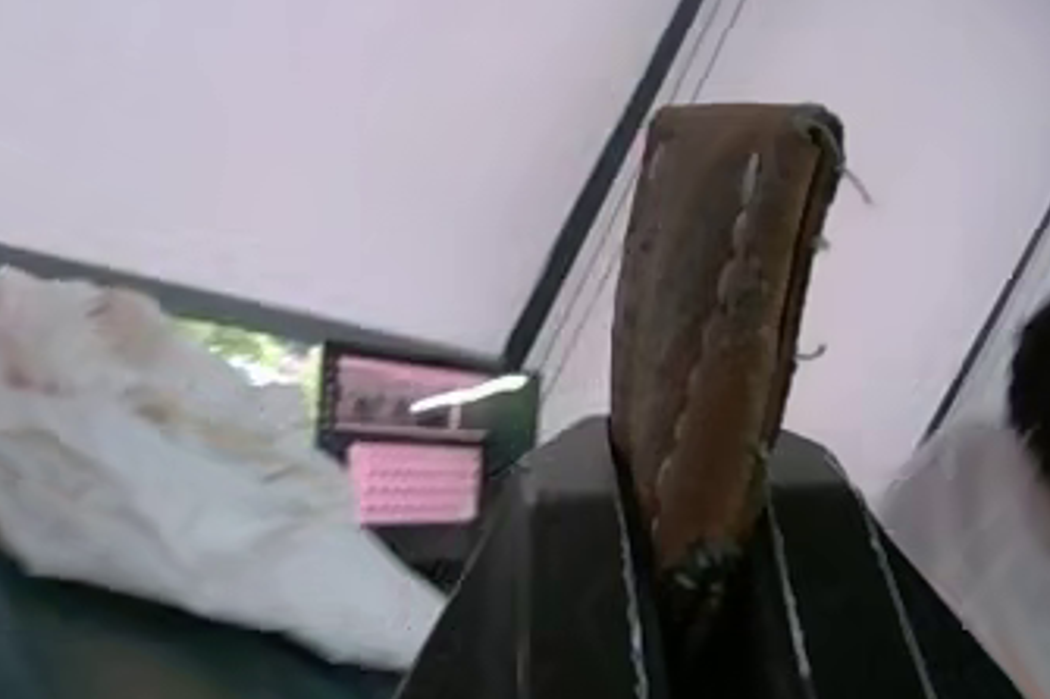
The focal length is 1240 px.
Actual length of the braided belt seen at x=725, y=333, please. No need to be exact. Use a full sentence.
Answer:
The estimate for the length of the braided belt seen at x=725, y=333 is 3 centimetres.
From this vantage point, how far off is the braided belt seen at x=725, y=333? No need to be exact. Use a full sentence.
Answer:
The range from the camera to the braided belt seen at x=725, y=333 is 7 centimetres.
